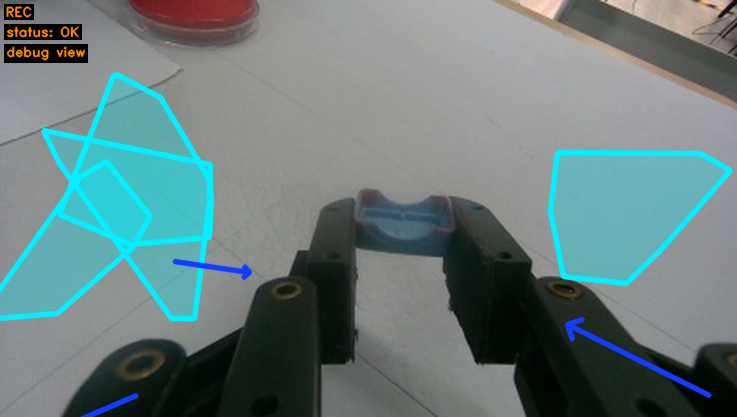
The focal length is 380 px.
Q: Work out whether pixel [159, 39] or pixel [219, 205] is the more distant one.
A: pixel [159, 39]
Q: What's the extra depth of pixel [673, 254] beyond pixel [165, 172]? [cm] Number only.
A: 3.6
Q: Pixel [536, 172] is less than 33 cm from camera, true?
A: yes
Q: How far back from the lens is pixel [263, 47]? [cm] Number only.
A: 24.2
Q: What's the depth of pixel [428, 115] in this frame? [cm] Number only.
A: 23.4
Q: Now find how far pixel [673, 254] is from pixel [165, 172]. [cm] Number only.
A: 25.5
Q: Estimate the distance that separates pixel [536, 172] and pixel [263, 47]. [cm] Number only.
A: 18.6
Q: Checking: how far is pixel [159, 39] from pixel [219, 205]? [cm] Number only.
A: 13.3
